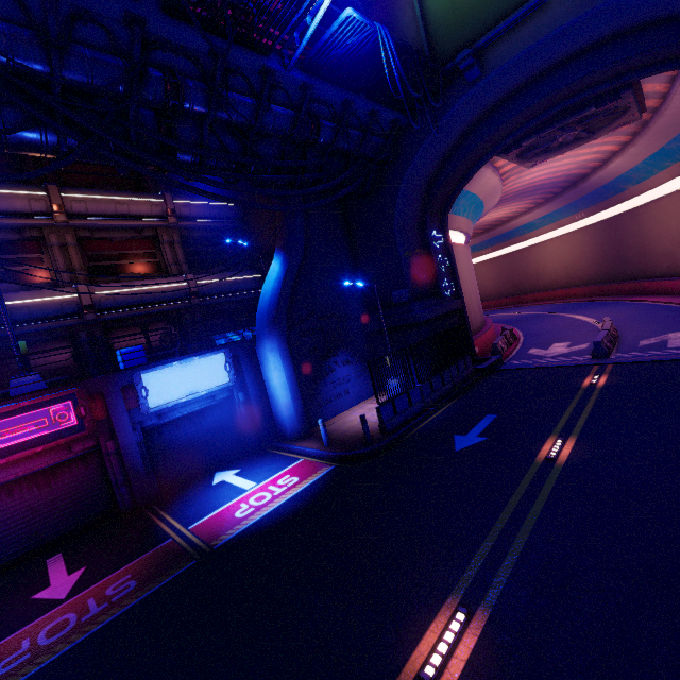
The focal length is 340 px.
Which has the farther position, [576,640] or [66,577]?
[66,577]

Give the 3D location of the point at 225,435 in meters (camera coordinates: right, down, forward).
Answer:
(-5.13, 4.27, 15.28)

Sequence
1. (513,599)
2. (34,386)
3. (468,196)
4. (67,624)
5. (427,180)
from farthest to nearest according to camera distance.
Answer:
(468,196)
(427,180)
(34,386)
(67,624)
(513,599)

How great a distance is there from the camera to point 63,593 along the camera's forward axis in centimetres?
826

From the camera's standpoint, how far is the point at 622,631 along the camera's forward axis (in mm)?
4461

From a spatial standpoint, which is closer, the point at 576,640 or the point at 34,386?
the point at 576,640

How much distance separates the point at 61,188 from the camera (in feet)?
52.0

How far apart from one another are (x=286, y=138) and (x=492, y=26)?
7938 millimetres

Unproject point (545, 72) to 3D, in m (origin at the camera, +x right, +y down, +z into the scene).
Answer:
(8.06, -10.48, 13.33)

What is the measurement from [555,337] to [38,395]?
1051 inches

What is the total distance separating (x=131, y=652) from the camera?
605 centimetres

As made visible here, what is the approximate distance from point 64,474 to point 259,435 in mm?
6972

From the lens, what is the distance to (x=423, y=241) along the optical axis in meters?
18.4

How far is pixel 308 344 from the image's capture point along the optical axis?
52.3 feet

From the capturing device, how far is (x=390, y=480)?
9.68 meters

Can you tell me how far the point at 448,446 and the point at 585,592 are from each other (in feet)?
19.0

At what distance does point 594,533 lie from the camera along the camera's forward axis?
611cm

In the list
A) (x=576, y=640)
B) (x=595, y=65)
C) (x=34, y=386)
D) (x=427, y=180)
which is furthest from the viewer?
(x=427, y=180)

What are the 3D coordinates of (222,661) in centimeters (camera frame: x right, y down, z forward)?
(-188, 515, 545)

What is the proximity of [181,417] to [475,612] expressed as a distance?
12365 mm

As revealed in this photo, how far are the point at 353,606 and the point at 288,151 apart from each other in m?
13.2

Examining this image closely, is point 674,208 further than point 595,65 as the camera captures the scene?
Yes

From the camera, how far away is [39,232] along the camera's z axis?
15766 mm
